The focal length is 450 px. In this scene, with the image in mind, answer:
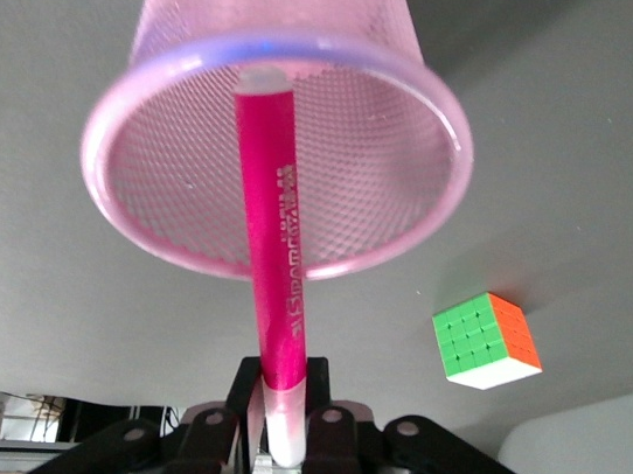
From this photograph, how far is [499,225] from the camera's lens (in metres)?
0.31

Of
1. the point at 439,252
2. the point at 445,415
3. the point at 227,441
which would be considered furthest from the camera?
the point at 445,415

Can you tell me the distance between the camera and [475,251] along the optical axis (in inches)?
13.05

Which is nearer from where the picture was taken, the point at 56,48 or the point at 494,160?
the point at 56,48

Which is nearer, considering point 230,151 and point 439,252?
point 230,151

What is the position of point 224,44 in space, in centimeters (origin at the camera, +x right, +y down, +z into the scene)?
(-1.4, -2.8, 6.6)

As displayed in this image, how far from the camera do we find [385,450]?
110 millimetres

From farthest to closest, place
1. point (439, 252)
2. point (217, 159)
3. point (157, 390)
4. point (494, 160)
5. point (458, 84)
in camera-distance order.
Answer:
point (157, 390) → point (439, 252) → point (494, 160) → point (458, 84) → point (217, 159)

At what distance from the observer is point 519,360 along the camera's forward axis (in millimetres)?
366

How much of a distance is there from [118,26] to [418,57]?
0.442ft

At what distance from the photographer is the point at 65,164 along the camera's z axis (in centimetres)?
23.3

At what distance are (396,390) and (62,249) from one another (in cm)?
47.1

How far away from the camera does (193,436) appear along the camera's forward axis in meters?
0.11

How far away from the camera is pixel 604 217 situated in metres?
0.31

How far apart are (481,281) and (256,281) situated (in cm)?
29.7

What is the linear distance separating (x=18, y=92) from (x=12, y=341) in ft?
0.98

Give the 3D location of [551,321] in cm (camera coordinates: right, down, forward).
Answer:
(23.6, 8.5, 45.3)

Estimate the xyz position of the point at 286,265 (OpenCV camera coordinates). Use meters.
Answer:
(-0.007, 0.007, 0.114)

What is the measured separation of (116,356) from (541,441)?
814mm

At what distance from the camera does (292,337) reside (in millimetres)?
130

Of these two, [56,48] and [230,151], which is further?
[56,48]

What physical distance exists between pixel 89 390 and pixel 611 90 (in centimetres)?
57.8

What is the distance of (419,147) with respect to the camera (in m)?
0.13
